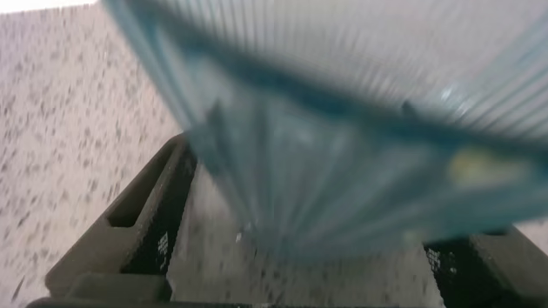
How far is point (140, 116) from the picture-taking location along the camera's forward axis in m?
0.139

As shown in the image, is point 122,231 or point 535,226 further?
point 535,226

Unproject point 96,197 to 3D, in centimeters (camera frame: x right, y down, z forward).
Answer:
(-7.6, 1.9, 11.9)

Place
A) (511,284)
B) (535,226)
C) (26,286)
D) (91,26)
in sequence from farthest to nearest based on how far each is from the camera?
(91,26) → (535,226) → (26,286) → (511,284)

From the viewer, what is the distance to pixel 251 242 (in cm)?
11.4

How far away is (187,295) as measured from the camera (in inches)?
4.07

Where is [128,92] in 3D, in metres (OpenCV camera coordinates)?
(-0.075, -0.032, 0.145)

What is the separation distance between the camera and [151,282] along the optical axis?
0.063m

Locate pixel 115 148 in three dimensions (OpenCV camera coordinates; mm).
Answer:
(-74, -3, 130)

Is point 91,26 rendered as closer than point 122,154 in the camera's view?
No

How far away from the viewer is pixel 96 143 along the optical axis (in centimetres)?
13.0

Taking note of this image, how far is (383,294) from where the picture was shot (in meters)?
0.107

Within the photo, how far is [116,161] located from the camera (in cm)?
12.7

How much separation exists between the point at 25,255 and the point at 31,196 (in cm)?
2.5

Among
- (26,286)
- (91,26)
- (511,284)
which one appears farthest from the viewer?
(91,26)

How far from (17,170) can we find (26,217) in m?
0.024

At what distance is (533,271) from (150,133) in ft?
0.473

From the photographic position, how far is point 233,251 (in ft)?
0.366

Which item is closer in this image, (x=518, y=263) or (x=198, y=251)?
(x=518, y=263)

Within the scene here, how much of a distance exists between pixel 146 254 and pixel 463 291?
9.0 centimetres

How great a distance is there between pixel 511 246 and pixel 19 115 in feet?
0.662

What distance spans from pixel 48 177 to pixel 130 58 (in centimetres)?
7.5

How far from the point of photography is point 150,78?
0.153m
